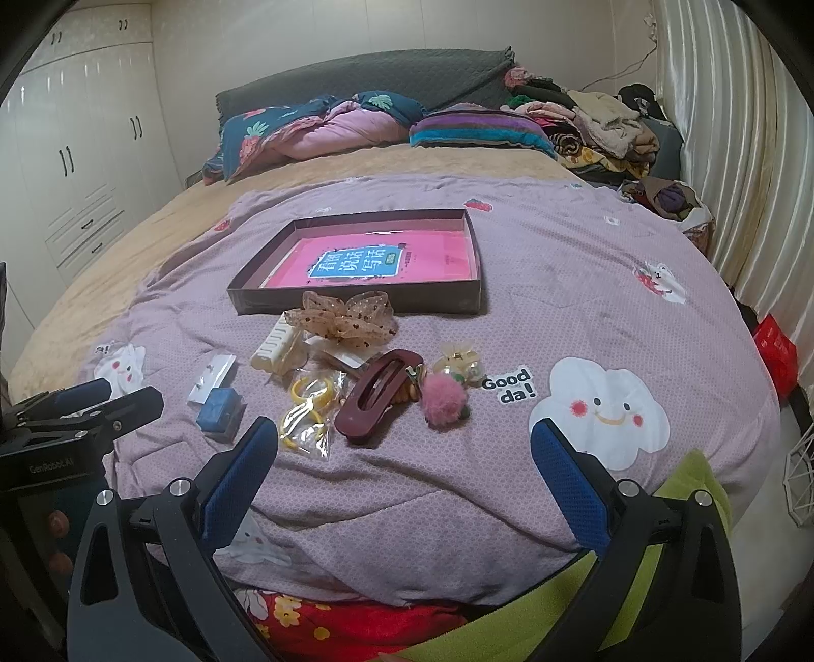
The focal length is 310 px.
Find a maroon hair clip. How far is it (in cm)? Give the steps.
Location: (366, 405)
Opposite edges: (359, 379), (391, 402)
Size in pixels = √((391 − 359)² + (402 − 379)²) = 39 px
Physical size ≈ 3.2 cm
Depth = focal length × physical size / size in pixels = 310 × 3.2 / 39 = 25.4 cm
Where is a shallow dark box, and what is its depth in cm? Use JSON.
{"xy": [459, 297], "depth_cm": 31.5}
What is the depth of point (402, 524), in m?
0.201
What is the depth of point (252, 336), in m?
0.328
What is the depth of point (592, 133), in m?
1.220
